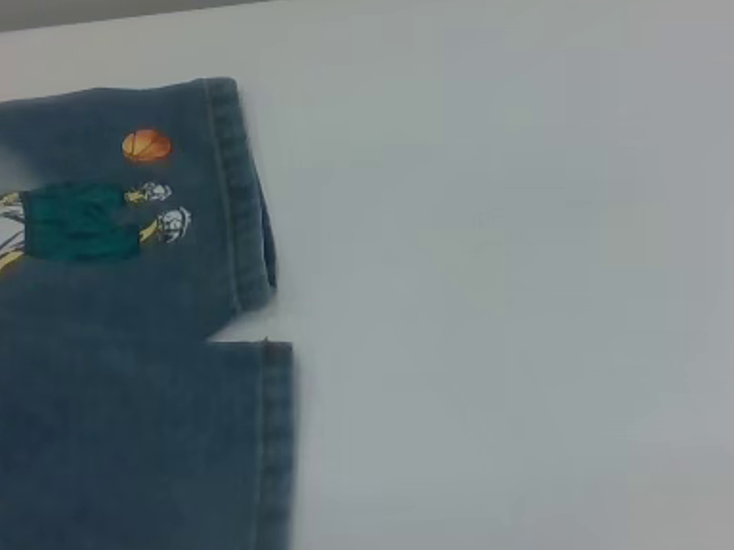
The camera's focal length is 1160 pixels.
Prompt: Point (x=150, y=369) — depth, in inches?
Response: 21.5

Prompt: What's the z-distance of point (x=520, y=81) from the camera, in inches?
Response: 25.7

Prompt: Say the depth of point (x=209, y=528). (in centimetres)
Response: 49.2

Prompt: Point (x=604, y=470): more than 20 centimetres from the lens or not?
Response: Yep

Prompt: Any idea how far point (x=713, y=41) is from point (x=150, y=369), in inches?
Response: 14.2

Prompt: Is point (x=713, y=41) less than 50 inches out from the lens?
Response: Yep

